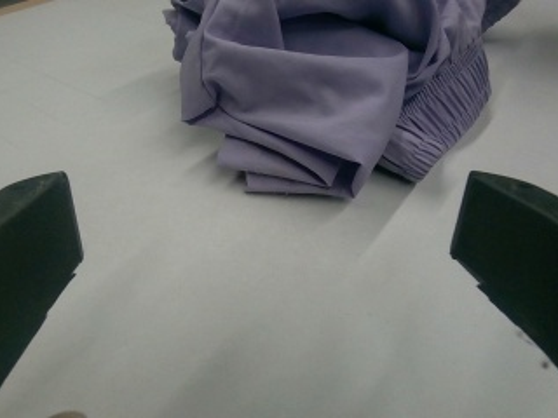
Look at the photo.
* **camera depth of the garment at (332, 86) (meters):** 0.162
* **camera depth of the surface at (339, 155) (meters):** 0.158
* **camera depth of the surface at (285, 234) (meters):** 0.161
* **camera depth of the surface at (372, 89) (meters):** 0.162
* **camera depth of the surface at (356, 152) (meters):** 0.156
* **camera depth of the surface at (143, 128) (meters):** 0.213
